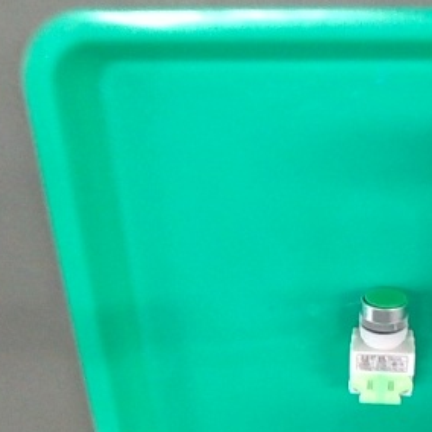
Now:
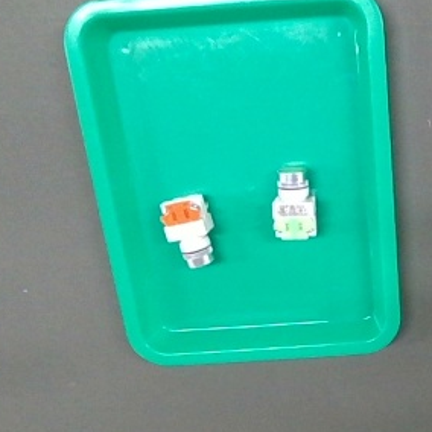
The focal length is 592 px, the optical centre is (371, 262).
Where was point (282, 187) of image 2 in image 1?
[367, 327]
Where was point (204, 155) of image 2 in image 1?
[245, 260]
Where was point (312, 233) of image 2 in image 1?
[407, 394]
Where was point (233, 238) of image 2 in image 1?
[280, 378]
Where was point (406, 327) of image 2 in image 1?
out of view
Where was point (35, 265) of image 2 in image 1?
out of view
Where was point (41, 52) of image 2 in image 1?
out of view
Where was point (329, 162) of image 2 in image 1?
out of view
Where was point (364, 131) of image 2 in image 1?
out of view
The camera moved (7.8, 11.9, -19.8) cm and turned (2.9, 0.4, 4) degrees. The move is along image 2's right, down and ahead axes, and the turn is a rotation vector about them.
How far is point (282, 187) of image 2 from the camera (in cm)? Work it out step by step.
In image 1: (367, 327)
Lens distortion: small
Without the rotation = (367, 327) rotated by (-2.9, -0.4, -4) degrees = (368, 358)
Shift in y = 358 − 187 = 171 px
Pixels from centre = 358 − 262 = 96 px
Depth = (focal length × move down − pixels from centre × move ahead) ÷ shift = (592 × 11.9 − 96 × (-19.8)) ÷ 171 = (7044.8 − (-1900.8)) ÷ 171 = 8945.6 ÷ 171 = 52.3 cm
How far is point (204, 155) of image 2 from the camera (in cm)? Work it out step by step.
In image 1: (245, 260)
Lens distortion: small
Without the rotation = (245, 260) rotated by (-2.9, -0.4, -4) degrees = (242, 299)
Shift in y = 299 − 155 = 144 px
Pixels from centre = 299 − 262 = 37 px
Depth = (focal length × move down − pixels from centre × move ahead) ÷ shift = (592 × 11.9 − 37 × (-19.8)) ÷ 144 = (7044.8 − (-732.6)) ÷ 144 = 7777.4 ÷ 144 = 54.0 cm
